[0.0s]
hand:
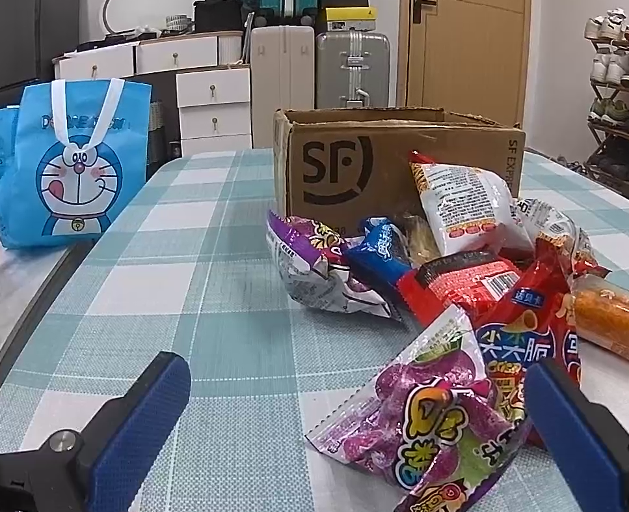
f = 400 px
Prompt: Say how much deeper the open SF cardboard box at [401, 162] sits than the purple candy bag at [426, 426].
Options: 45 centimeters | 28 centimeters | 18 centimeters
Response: 18 centimeters

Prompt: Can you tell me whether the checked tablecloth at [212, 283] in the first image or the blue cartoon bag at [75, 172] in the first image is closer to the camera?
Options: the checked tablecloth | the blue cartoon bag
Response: the checked tablecloth

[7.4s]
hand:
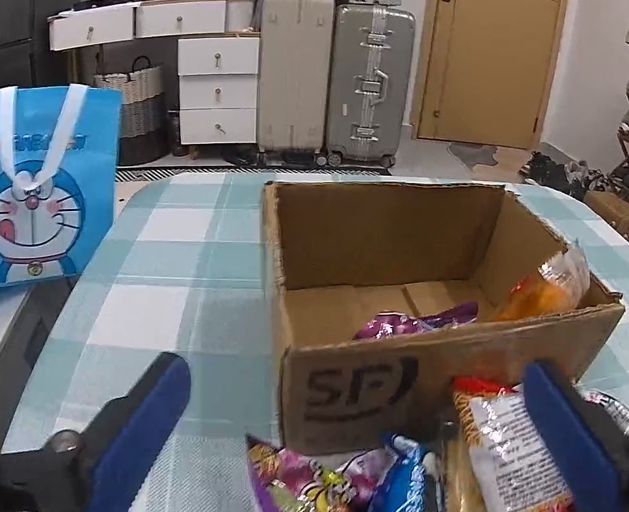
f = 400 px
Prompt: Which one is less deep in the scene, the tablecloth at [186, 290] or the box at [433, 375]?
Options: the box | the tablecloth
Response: the box

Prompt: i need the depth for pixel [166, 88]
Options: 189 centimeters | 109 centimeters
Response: 189 centimeters

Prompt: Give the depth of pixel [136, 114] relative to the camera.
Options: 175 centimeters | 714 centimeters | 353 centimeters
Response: 175 centimeters

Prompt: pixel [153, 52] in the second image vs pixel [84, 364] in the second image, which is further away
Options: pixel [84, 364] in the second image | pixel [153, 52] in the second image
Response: pixel [153, 52] in the second image

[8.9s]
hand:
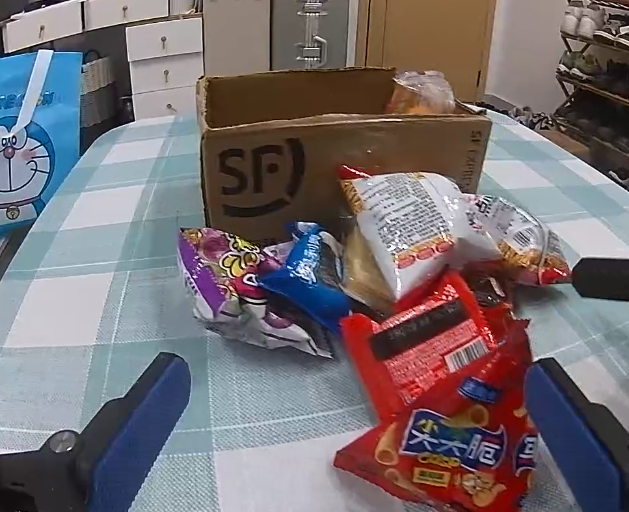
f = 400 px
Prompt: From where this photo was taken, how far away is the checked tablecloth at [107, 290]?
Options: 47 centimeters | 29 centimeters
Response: 29 centimeters

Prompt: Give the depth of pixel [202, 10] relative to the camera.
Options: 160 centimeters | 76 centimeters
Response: 160 centimeters

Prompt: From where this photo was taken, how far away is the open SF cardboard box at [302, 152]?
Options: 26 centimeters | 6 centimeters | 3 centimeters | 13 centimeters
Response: 26 centimeters

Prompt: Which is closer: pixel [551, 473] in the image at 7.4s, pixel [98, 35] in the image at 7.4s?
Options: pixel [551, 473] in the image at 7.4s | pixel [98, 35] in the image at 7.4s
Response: pixel [551, 473] in the image at 7.4s

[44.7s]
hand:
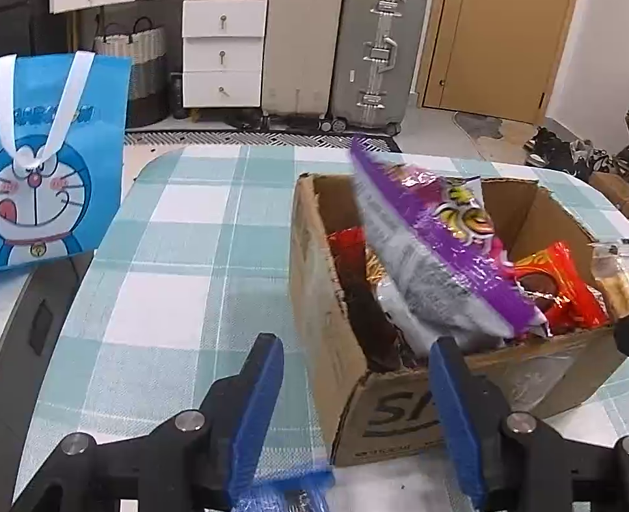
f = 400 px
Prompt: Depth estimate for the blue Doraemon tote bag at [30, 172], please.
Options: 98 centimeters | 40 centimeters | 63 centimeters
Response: 40 centimeters

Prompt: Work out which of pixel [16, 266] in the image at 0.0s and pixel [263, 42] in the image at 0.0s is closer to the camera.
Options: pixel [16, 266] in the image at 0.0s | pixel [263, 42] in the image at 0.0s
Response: pixel [16, 266] in the image at 0.0s

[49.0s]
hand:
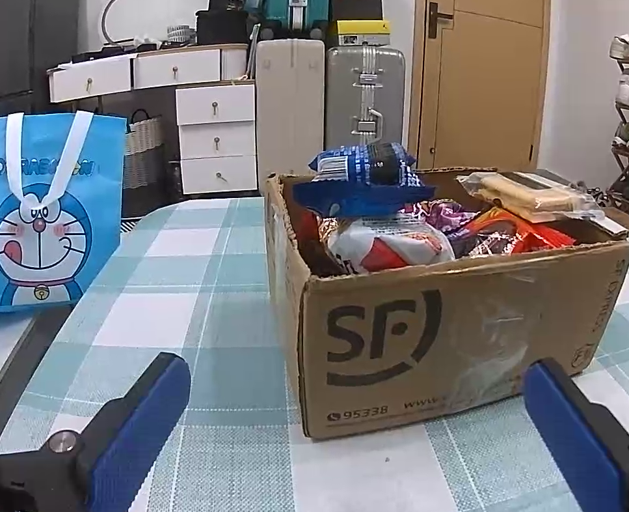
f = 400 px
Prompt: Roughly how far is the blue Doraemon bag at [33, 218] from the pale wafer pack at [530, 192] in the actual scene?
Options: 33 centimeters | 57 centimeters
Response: 57 centimeters

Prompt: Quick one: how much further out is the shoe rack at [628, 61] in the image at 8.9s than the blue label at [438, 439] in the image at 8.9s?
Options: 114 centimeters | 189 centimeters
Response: 114 centimeters

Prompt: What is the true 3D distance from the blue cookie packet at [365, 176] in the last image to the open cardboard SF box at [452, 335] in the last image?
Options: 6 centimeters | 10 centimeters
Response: 10 centimeters

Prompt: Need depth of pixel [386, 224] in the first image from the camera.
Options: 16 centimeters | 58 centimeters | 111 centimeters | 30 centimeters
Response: 30 centimeters

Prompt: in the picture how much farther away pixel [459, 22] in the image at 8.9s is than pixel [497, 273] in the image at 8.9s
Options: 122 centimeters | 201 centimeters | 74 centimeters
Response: 201 centimeters

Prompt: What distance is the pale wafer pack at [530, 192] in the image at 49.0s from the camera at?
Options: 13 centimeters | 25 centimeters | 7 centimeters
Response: 25 centimeters

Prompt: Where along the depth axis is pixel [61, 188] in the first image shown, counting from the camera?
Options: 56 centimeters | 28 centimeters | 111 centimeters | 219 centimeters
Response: 56 centimeters

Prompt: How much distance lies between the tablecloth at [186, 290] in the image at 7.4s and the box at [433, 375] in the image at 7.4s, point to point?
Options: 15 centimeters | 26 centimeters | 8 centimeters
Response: 26 centimeters

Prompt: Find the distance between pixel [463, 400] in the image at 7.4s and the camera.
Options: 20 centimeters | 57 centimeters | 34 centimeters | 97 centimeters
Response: 20 centimeters

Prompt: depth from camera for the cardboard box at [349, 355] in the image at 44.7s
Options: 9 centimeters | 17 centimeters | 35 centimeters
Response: 17 centimeters

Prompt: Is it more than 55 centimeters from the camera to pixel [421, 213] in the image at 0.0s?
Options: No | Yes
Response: No

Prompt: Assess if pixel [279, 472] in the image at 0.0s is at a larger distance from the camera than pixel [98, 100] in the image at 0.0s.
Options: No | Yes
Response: No

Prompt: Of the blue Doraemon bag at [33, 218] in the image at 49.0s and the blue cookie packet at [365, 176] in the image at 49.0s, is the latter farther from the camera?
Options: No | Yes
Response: No

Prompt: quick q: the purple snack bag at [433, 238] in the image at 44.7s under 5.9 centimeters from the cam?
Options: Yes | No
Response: No

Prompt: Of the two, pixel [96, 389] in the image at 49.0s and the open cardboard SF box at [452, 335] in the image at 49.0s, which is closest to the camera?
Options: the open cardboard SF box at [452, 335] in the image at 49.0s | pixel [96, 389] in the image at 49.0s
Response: the open cardboard SF box at [452, 335] in the image at 49.0s

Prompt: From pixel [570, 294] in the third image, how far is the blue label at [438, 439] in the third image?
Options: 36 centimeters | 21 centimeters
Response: 21 centimeters

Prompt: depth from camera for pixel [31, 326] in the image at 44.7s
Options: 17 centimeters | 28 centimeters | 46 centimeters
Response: 46 centimeters

